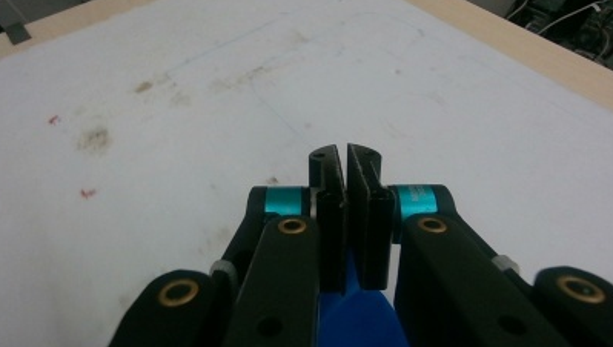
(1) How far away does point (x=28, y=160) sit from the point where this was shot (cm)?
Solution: It's roughly 26.7 cm from the lens.
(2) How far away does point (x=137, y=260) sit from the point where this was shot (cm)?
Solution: It's roughly 21.3 cm from the lens.
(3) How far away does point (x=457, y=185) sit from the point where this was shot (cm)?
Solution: It's roughly 23.1 cm from the lens.
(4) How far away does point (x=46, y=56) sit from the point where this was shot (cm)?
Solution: It's roughly 34.8 cm from the lens.
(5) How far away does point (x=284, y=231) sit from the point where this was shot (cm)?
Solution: It's roughly 7.2 cm from the lens.
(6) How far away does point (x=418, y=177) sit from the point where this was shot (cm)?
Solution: It's roughly 23.7 cm from the lens.
